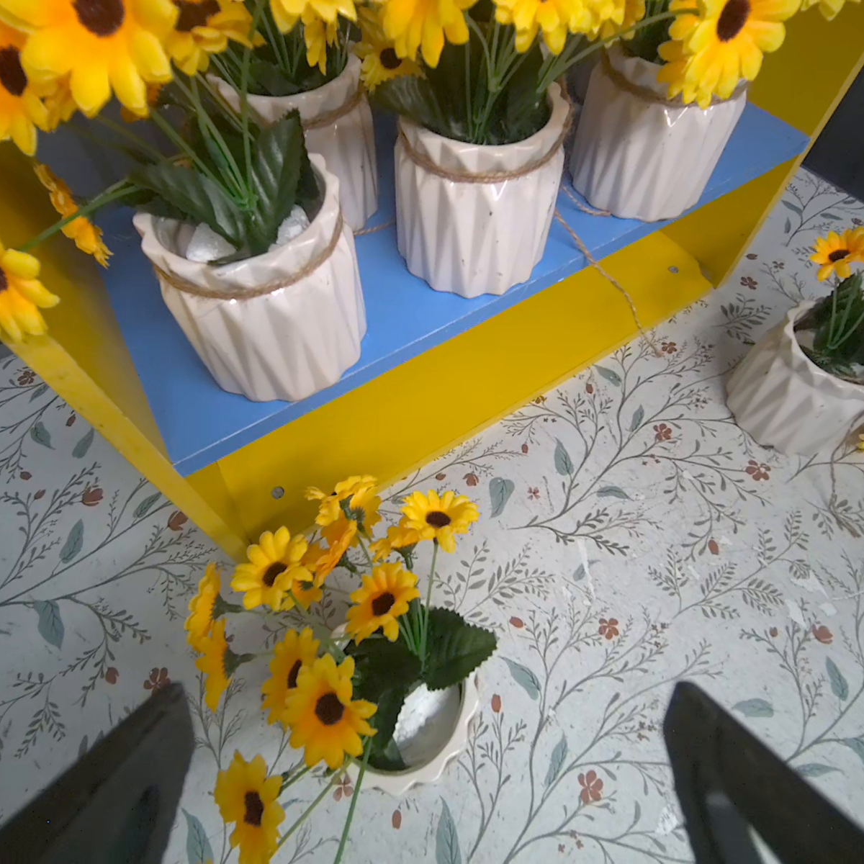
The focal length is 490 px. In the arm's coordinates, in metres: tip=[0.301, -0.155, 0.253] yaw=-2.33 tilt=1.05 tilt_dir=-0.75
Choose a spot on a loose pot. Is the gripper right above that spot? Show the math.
Loose pot: pixel (412, 775)
Where the gripper would land: (429, 746)
Offset right in the picture ≈ -0.007 m
Offset up in the picture ≈ -0.011 m
Picture right, in the arm's axes = (cos(yaw), sin(yaw)) = (cos(-2.33), sin(-2.33)) = (-0.688, -0.725)
Picture up, in the arm's axes = (-sin(yaw), cos(yaw)) = (0.725, -0.688)
Move = offset right × picture right + offset up × picture up = -0.007 × (-0.688, -0.725) + (-0.011) × (0.725, -0.688) = (-0.003, 0.013) m
Target = tip + move = (0.301, -0.155) + (-0.003, 0.013) = (0.298, -0.142) m
Distance to move = √((-0.003)² + 0.013²) = 0.013 m
Lined up (within 0.02 m)? 0.013 < 0.02, so yes
